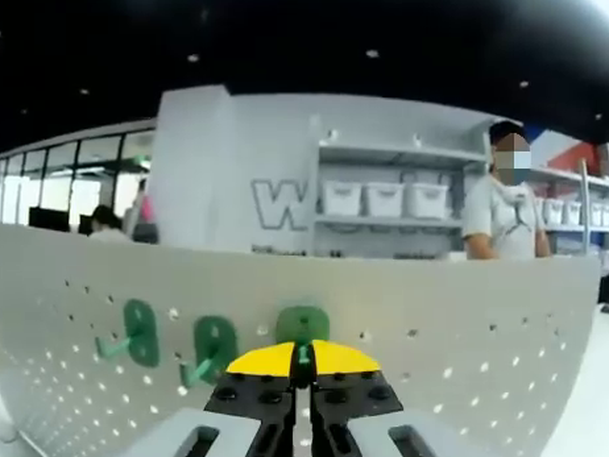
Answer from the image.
The camera depth at point (396, 125) is 2.58 m.
Out of point (222, 96) and the pegboard at pixel (431, 323), closest to the camera is the pegboard at pixel (431, 323).
Taking depth into account, point (381, 208) and the pegboard at pixel (431, 323) are 1.96 m apart.
The z-distance from the camera to point (352, 171) is 2.55 m.
Point (381, 208) sits 2.01 m from the camera.
From where the picture was taken, point (255, 353) is about 0.10 m away.
distance from point (255, 353) to point (418, 0) is roughly 2.33 m
As far as I can tell, point (443, 117) is 2.53 m from the camera.
